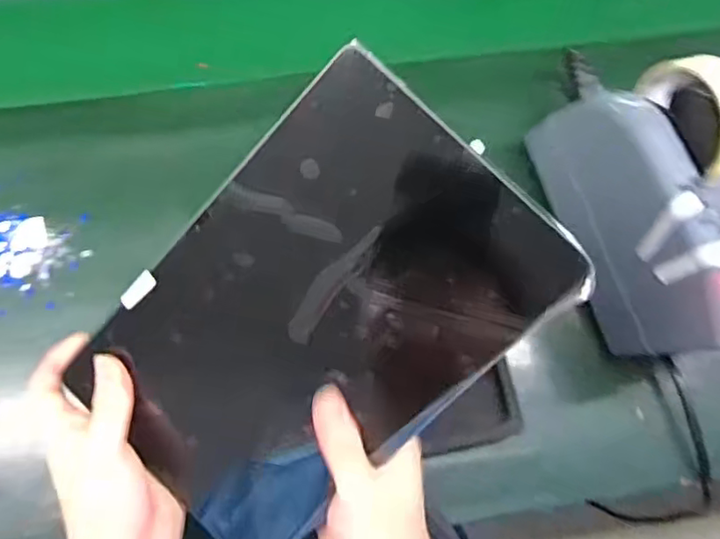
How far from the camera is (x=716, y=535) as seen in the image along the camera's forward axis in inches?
46.35

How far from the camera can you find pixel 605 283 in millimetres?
504

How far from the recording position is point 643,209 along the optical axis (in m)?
0.45

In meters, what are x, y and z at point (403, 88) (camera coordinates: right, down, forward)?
(0.020, -0.091, 0.317)

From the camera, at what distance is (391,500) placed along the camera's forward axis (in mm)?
345

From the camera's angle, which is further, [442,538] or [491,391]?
[491,391]

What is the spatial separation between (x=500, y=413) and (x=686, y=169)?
21.0cm

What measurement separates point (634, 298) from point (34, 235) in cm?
46.3

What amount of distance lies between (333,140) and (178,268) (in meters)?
0.11

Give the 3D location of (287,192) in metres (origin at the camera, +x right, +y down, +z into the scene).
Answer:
(-0.040, -0.041, 0.329)

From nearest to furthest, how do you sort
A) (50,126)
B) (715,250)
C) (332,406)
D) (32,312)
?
(332,406), (715,250), (32,312), (50,126)

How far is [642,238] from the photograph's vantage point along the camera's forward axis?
453 mm

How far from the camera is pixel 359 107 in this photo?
32.0 cm

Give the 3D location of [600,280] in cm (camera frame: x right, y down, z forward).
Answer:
(18.0, 0.8, 50.5)

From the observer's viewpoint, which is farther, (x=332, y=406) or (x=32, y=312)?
(x=32, y=312)

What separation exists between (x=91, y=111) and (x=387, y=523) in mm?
425

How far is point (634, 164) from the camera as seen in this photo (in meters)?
0.45

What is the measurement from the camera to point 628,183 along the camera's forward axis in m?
0.46

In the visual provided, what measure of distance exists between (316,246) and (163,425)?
137 mm

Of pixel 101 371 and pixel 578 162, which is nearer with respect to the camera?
pixel 101 371

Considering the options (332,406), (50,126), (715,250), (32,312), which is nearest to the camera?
(332,406)

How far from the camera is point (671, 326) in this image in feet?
1.47

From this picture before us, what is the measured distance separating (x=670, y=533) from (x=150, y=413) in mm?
1118
